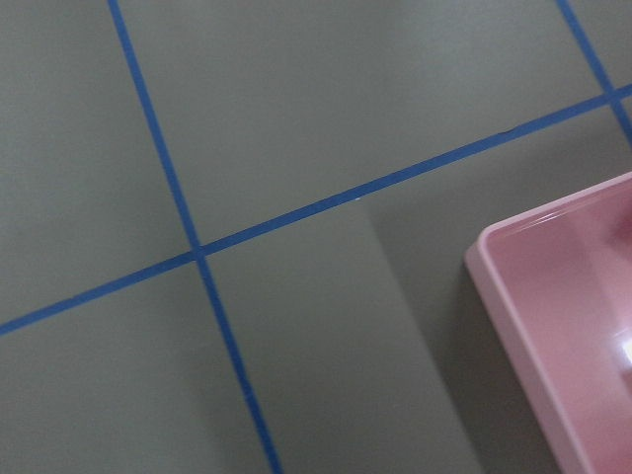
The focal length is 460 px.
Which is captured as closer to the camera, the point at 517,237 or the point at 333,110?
the point at 517,237

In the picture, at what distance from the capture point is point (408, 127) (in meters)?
0.424

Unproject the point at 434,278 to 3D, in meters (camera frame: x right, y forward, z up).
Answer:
(0.106, 0.411, -0.036)

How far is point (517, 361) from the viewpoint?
37.5 centimetres

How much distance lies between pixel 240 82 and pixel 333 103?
94mm

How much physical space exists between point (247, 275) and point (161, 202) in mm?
111

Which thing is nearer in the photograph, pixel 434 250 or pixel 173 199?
pixel 434 250

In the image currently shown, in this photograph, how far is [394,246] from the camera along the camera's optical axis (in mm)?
418

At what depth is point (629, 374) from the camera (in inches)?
15.10

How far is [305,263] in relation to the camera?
42.6 centimetres

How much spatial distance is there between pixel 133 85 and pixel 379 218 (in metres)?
0.279

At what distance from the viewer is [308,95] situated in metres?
0.438

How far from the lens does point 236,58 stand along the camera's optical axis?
0.449 metres

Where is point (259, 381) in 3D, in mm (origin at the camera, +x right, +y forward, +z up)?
(-52, 423, -132)

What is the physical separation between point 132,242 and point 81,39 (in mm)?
219

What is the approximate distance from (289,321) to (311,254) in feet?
0.214

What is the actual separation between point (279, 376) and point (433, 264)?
17.3cm

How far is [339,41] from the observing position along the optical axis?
438 millimetres

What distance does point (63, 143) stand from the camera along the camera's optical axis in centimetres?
46.3

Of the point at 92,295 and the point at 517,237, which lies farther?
the point at 92,295

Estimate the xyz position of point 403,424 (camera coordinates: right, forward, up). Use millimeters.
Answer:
(77, 405, -164)
